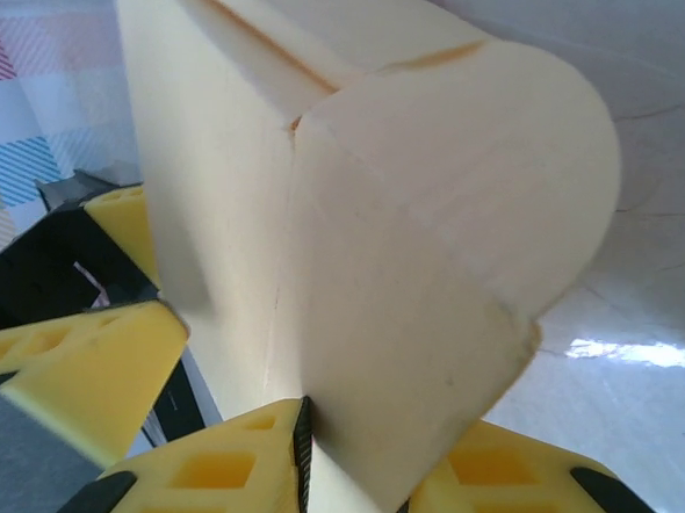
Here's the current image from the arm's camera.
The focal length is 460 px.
The estimated distance from the surface at (348, 131) to the surface at (63, 105) is 485 mm.
The surface at (73, 229) lies at roughly 210 mm from the camera.
From the lens, the surface at (355, 171) is about 62 mm away.
A straight line from the surface at (21, 20) to the surface at (518, 427) would be 561 mm long.
Behind the surface at (518, 427), at a greater camera distance, sits the surface at (63, 105), by 312 mm.
